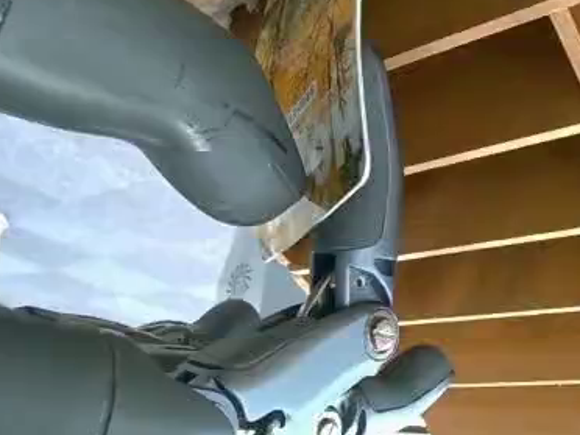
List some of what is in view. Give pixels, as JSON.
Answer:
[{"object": "card", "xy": [318, 47]}]

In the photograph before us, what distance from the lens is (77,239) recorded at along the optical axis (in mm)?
2979

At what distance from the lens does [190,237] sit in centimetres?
274.8

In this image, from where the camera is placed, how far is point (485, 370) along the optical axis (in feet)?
0.731

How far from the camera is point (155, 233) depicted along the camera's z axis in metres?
2.756

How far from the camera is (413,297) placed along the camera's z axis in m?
0.218

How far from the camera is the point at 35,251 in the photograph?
10.591ft

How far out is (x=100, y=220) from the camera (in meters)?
2.714

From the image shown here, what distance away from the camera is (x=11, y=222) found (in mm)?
2864
